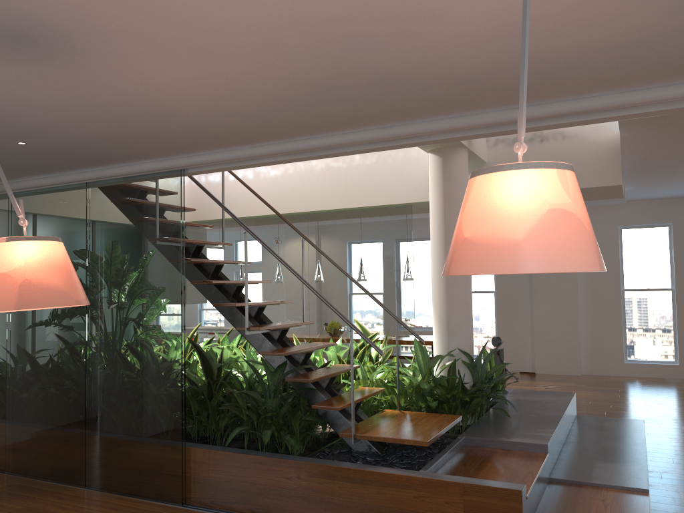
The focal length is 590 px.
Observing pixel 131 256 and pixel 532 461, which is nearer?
pixel 532 461

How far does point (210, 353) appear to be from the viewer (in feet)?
16.5

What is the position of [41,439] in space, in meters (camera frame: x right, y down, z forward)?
(-2.34, 1.42, 4.60)

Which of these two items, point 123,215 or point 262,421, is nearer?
point 262,421

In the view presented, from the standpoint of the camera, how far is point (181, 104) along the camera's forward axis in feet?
9.42

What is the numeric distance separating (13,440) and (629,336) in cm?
840

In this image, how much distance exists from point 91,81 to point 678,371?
9110 millimetres

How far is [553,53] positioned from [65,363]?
13.2ft

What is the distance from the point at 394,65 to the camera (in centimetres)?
242

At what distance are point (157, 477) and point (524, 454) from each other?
2.49m

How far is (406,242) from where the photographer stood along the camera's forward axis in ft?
19.5

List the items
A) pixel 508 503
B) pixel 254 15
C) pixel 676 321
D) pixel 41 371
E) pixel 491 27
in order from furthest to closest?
pixel 676 321
pixel 41 371
pixel 508 503
pixel 491 27
pixel 254 15

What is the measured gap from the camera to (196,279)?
4622mm

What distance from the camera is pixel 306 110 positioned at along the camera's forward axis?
9.86 ft

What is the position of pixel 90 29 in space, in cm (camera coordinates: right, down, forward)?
(-86, -78, 203)

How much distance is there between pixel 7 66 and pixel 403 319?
4310 millimetres

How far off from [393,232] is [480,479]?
10.3 ft

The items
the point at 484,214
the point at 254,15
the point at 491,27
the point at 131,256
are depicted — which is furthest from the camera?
the point at 131,256

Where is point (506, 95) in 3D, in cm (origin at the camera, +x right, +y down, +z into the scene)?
(79, -77, 283)

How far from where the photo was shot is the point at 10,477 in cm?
468

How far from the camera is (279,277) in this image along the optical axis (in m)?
6.60

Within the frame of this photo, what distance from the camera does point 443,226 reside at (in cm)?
479

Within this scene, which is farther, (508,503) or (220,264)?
(220,264)
